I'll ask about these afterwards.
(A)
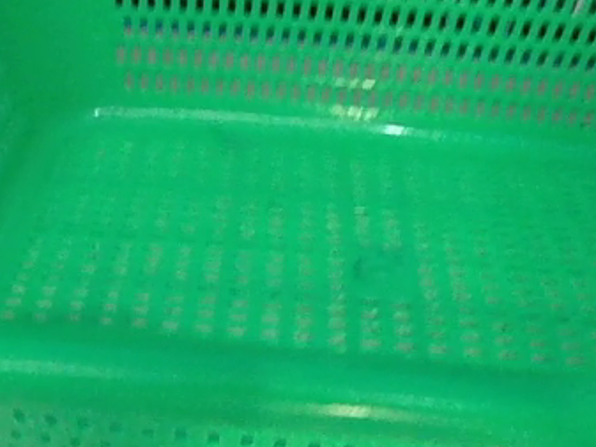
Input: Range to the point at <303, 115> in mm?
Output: Roughly 352 millimetres.
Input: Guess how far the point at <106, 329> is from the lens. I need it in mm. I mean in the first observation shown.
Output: Roughly 233 millimetres.
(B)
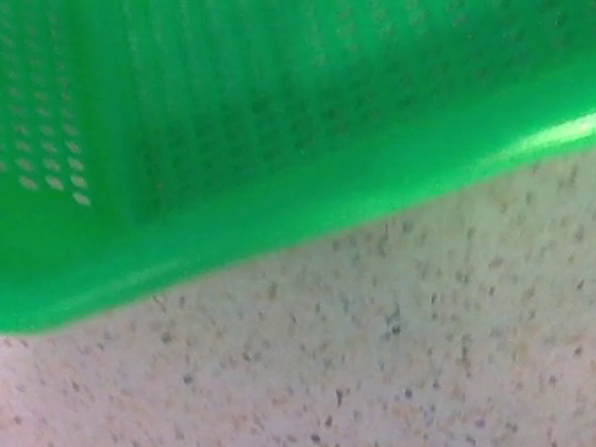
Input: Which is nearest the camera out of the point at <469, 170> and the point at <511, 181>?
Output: The point at <469, 170>.
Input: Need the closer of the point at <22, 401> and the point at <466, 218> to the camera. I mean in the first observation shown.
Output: The point at <22, 401>.
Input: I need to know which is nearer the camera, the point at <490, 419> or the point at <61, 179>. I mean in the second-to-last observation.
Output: The point at <490, 419>.
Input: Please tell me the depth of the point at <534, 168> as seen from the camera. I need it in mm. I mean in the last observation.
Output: Roughly 222 millimetres.
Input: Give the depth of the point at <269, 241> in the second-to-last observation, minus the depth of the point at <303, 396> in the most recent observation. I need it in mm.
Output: 55 millimetres.
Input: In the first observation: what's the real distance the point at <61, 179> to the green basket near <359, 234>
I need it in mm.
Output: Roughly 129 millimetres.
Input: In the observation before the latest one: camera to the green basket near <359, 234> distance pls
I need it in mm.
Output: Roughly 288 millimetres.
